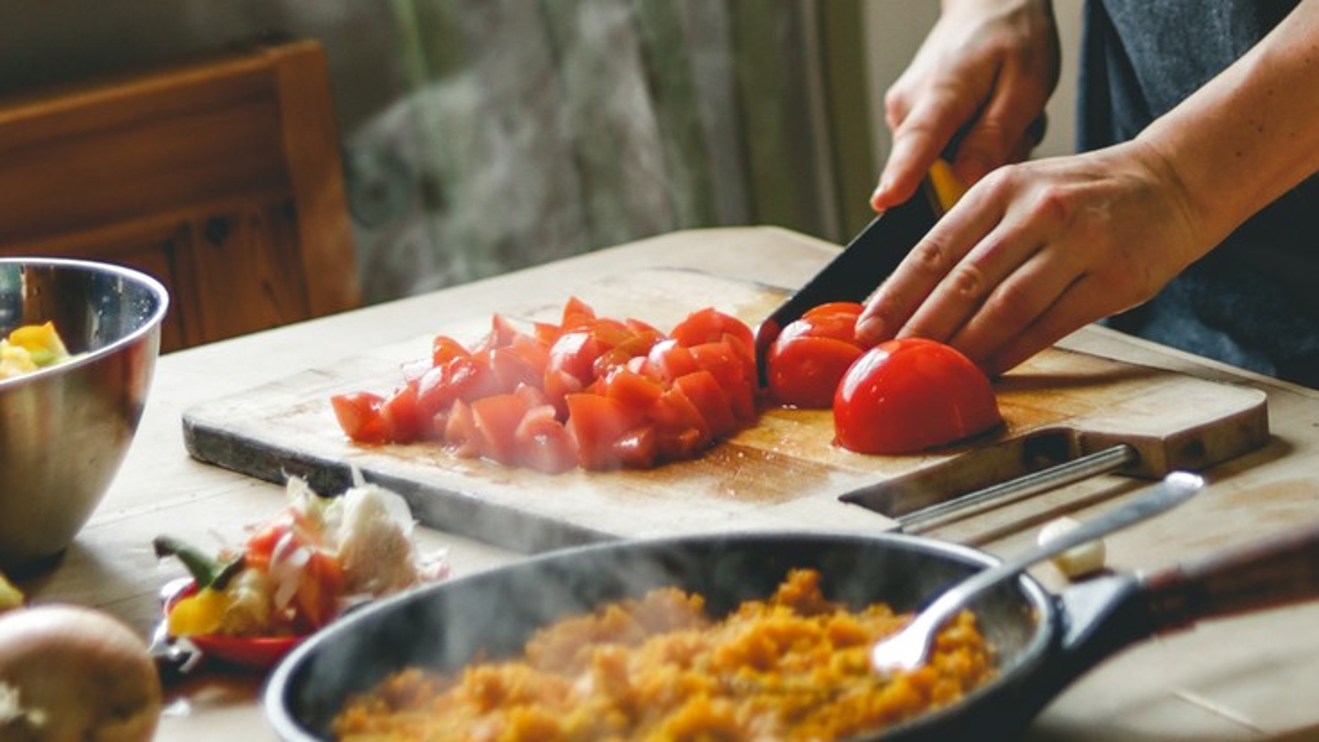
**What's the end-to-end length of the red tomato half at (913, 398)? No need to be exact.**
7 centimetres

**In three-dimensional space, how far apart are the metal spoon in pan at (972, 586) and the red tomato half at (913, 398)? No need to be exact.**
30 centimetres

